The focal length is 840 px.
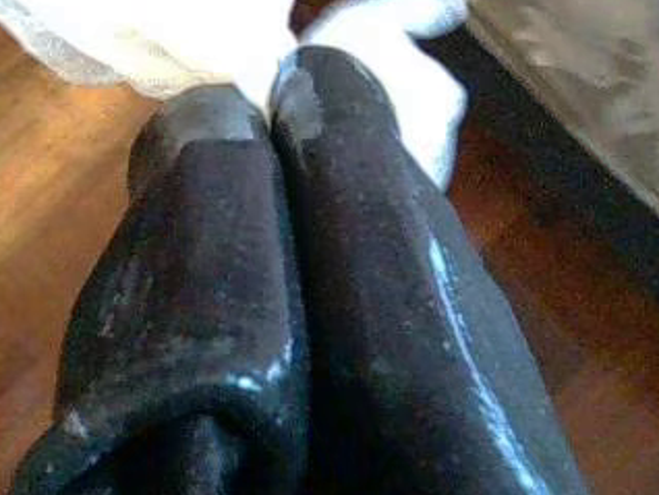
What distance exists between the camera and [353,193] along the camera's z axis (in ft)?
0.211

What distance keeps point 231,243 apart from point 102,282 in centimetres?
1.1

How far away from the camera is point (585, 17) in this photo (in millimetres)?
407

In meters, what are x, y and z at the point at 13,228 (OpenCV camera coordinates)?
(-0.254, -0.014, 0.650)

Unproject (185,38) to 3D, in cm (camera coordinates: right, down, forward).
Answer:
(-1.7, -2.4, 9.5)

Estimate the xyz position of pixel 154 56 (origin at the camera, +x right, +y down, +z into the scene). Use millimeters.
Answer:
(-21, -23, 96)

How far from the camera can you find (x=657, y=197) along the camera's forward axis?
49.2 cm

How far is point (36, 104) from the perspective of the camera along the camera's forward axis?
64.6 centimetres

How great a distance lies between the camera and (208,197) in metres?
0.061

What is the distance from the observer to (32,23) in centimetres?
9.2

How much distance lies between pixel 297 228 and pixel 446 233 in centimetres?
1.1

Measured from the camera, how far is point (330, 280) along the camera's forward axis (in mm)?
60

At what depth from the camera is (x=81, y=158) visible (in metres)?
0.653

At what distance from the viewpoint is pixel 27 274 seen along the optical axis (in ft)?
2.144
